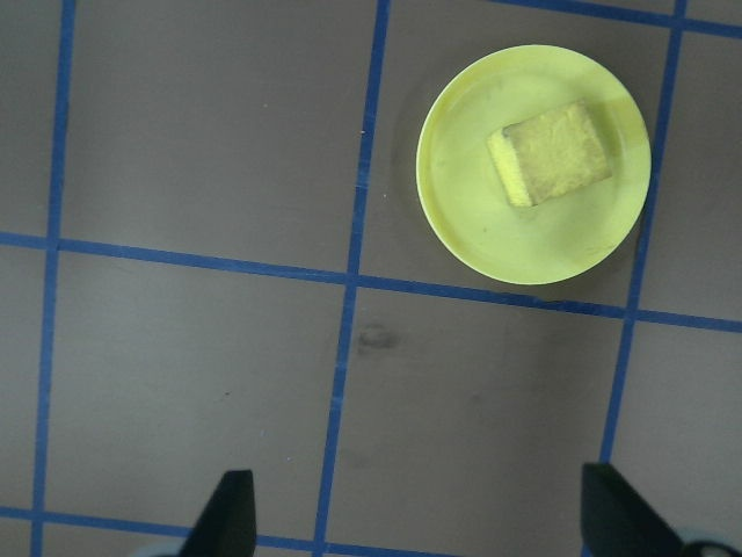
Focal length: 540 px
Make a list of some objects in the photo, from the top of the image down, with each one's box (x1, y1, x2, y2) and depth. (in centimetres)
yellow plate: [416, 45, 650, 284], 43.5 cm
yellow sponge: [487, 100, 611, 207], 43.3 cm

